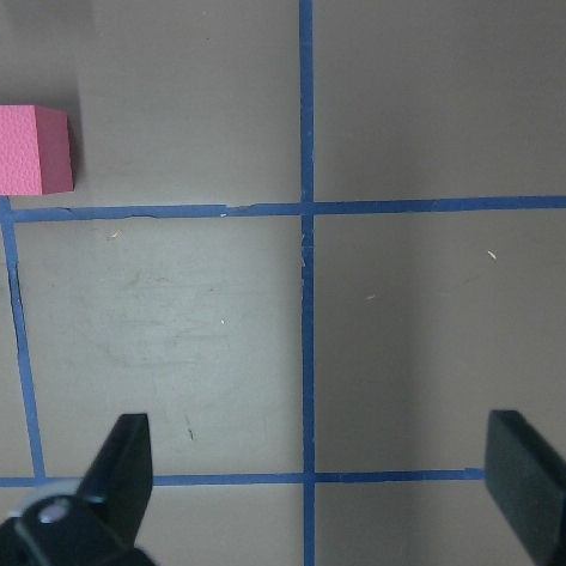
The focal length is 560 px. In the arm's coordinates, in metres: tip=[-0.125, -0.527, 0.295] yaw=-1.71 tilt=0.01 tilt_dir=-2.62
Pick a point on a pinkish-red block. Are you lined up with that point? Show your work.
Pinkish-red block: pixel (8, 148)
Going straight down, the gripper lands at: (297, 254)
Gap right in the image ≈ -0.193 m
Gap up in the image ≈ 0.085 m
Image right, in the arm's axes = (cos(yaw), sin(yaw)) = (cos(-1.71), sin(-1.71)) = (-0.139, -0.990)
Image up, in the arm's axes = (-sin(yaw), cos(yaw)) = (0.990, -0.139)
Move = gap right × image right + gap up × image up = -0.193 × (-0.139, -0.990) + 0.085 × (0.990, -0.139) = (0.111, 0.179) m
Goal = tip + move = (-0.125, -0.527) + (0.111, 0.179) = (-0.014, -0.348) m
Distance to move = √(0.111² + 0.179²) = 0.211 m
Lined up (within 0.02 m)? 0.211 ≥ 0.02, so no
